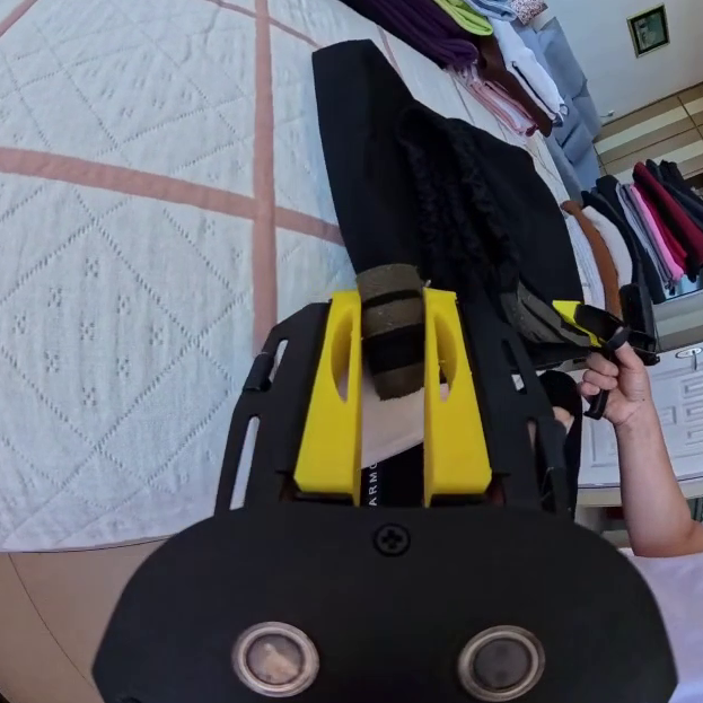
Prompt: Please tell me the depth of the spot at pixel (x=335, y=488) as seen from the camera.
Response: 6.9cm.

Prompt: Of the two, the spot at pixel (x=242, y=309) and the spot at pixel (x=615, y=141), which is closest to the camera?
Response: The spot at pixel (x=242, y=309).

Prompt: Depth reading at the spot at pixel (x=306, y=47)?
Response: 25.0cm.

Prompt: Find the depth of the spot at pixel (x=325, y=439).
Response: 7.7cm.

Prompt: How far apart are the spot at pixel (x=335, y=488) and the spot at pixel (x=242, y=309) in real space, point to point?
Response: 14.4cm.

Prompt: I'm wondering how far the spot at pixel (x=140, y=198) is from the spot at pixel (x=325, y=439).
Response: 17.5cm.

